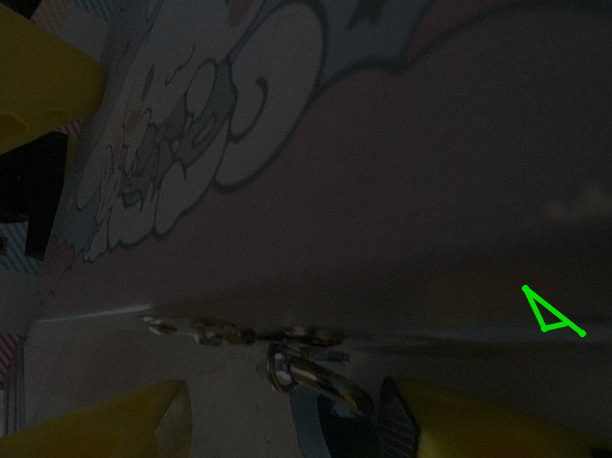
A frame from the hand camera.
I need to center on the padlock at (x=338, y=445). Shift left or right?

right

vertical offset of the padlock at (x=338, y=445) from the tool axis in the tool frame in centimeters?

down by 1.3cm

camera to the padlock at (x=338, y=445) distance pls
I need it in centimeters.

approximately 9.9cm

